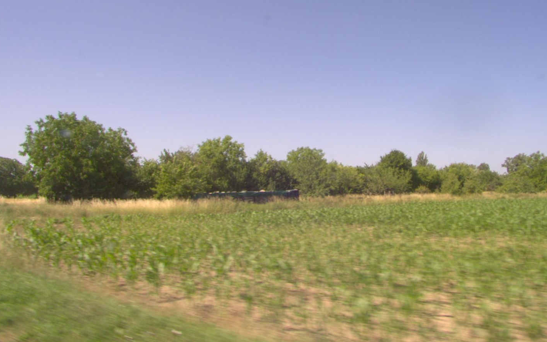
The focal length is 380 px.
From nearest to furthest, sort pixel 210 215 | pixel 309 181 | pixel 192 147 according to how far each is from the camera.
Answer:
pixel 210 215 < pixel 309 181 < pixel 192 147

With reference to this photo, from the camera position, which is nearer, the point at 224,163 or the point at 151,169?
the point at 151,169

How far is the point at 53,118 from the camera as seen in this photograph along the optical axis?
44842 mm

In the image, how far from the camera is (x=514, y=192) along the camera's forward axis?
65.0 m

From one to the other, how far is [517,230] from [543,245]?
10.0ft

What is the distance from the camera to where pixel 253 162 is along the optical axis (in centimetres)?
5892

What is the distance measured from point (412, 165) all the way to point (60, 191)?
198 feet

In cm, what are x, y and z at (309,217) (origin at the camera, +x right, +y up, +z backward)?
(239, -293, -2475)

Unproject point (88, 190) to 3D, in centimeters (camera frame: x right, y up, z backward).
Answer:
(-2119, -217, -4512)

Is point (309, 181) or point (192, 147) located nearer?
point (309, 181)

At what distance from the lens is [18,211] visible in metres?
23.9

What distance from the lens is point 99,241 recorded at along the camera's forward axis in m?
10.9

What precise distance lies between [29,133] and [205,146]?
66.6 feet

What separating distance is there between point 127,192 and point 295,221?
108 ft

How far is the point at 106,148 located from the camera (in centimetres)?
5569

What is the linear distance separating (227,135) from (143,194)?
16246 mm

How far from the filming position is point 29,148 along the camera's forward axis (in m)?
44.6

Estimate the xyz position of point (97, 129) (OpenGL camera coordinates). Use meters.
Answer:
(-20.88, 4.65, -47.01)

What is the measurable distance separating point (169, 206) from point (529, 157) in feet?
252

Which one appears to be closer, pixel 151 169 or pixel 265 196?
pixel 265 196

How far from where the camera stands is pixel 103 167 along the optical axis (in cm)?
4709

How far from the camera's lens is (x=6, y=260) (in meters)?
7.71

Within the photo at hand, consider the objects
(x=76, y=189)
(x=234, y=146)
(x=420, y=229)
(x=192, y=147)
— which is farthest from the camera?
(x=234, y=146)
